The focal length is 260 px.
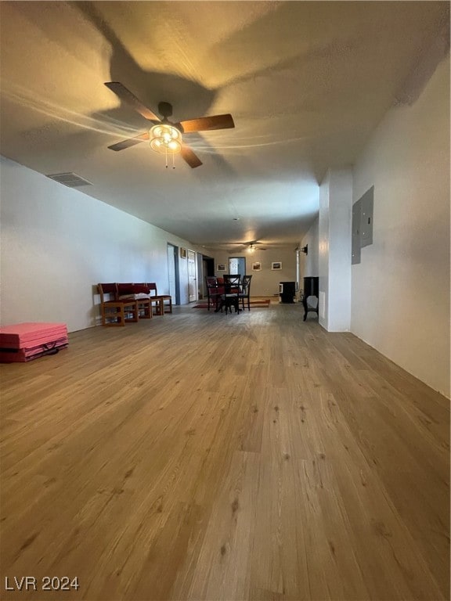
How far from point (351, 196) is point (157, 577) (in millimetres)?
4390

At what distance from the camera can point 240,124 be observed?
2.70 m

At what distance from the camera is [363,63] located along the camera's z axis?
6.35 feet

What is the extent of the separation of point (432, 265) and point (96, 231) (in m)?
5.37

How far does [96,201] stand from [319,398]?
537 centimetres

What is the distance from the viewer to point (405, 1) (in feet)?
4.93

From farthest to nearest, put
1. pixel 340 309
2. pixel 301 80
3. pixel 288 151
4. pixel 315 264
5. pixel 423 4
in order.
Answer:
1. pixel 315 264
2. pixel 340 309
3. pixel 288 151
4. pixel 301 80
5. pixel 423 4

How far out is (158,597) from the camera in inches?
26.3

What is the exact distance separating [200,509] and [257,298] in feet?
37.8

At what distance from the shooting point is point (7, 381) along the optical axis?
227 centimetres

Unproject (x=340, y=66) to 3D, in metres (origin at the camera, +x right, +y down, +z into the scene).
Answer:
(0.87, -1.78, 1.96)

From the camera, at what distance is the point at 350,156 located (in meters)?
3.48

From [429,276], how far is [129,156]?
360 cm

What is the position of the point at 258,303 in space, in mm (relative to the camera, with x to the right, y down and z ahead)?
(1236, 102, 9531)

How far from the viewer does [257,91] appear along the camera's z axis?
2193mm

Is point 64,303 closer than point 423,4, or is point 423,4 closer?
point 423,4

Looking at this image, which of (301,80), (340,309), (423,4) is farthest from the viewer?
(340,309)

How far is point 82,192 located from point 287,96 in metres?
4.03

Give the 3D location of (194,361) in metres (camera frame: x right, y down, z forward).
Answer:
(-0.33, 0.65, 2.72)

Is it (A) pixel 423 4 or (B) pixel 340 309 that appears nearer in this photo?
(A) pixel 423 4

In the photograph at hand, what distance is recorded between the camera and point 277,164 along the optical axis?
3697mm

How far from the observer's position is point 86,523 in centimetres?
89

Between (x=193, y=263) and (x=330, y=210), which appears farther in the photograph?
(x=193, y=263)
